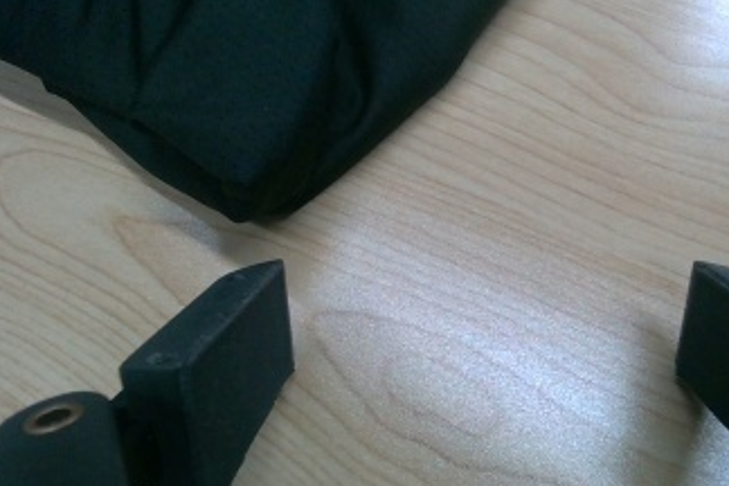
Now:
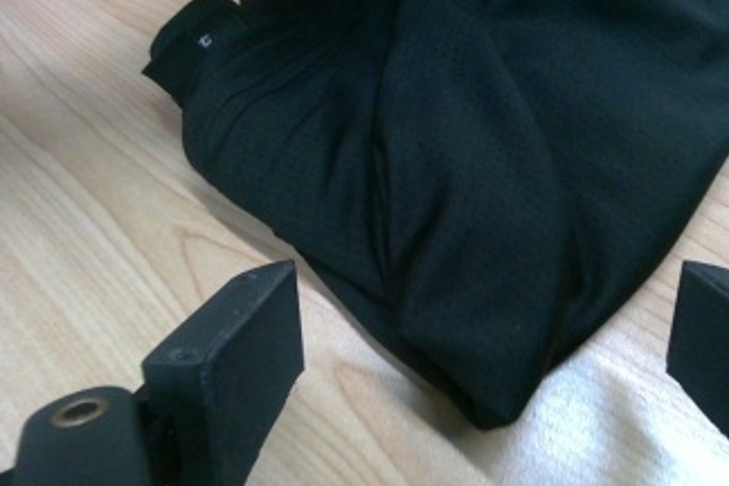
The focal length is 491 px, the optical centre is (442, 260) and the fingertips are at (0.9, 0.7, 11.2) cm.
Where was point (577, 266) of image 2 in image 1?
[345, 76]
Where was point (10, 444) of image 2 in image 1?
out of view
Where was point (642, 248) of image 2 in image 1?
[421, 66]
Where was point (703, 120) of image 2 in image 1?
out of view
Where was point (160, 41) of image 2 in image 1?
out of view
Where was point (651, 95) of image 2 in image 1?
out of view
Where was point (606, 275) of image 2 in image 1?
[377, 87]
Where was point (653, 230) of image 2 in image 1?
[435, 50]
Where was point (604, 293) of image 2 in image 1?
[373, 104]
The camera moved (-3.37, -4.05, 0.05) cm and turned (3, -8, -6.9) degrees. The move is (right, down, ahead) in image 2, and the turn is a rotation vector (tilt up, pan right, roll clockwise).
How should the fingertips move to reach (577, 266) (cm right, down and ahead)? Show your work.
Same point in image 1: (345, 76)
Lens distortion: small
With the camera's turn undone = (345, 76) rotated by (-3, 8, 6.9) degrees = (436, 101)
Parallax in y = 101 - 266 = -165 px
Pixels from centre = 101 - 260 = -159 px
Depth = (focal length * move down - pixels from centre * move ahead) / parallax = (491 * (-4.05) - (-159) * 0.05) / (-165) = (-1988.55 - (-7.95)) / (-165) = -1980.6 / (-165) = 12.0 cm
Right of the camera = (x - centre x) * depth / focal length = (577 - 442) * 12.0 / 491 = 3.3 cm
Down from the camera = (y - centre y) * depth / focal length = (266 - 260) * 12.0 / 491 = 0.1 cm
From the fingertips = (right, down, depth) - fingertips = (3.3, 0.1, 12.0) - (0.9, 0.7, 11.2) = (2.4, -0.6, 0.8) cm
Between the fingers? maybe
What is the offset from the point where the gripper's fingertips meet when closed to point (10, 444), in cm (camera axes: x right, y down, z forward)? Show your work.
Same point in image 1: out of view, so can't triangulate
Depth ~ 12.4 cm
Right of the camera = (x - centre x) * depth / focal length = (10 - 442) * 12.4 / 491 = -10.9 cm
Down from the camera = (y - centre y) * depth / focal length = (444 - 260) * 12.4 / 491 = 4.6 cm
From the fingertips = (right, down, depth) - fingertips = (-10.9, 4.6, 12.4) - (0.9, 0.7, 11.2) = (-11.8, 3.9, 1.2) cm
Between the fingers? no
